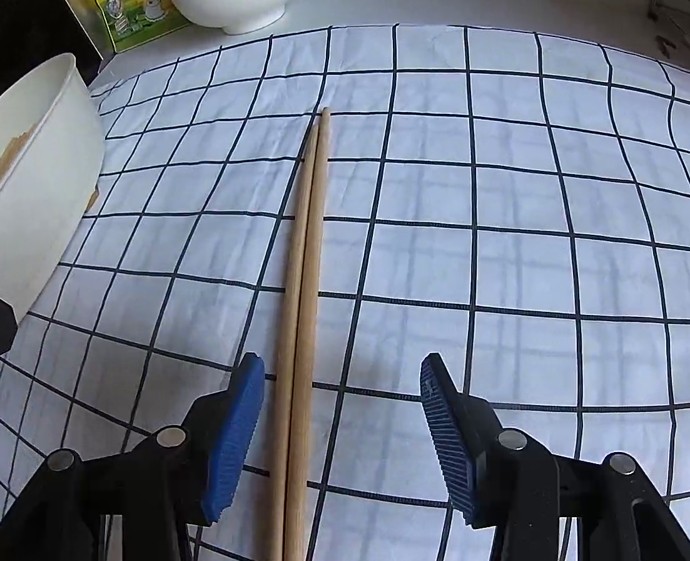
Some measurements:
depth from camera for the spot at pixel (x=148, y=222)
20.5 centimeters

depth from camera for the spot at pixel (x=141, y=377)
15.9 centimeters

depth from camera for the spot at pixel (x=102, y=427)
15.0 centimeters

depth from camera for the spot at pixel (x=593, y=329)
13.4 centimeters

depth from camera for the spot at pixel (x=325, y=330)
15.5 centimeters

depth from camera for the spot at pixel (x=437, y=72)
21.1 centimeters

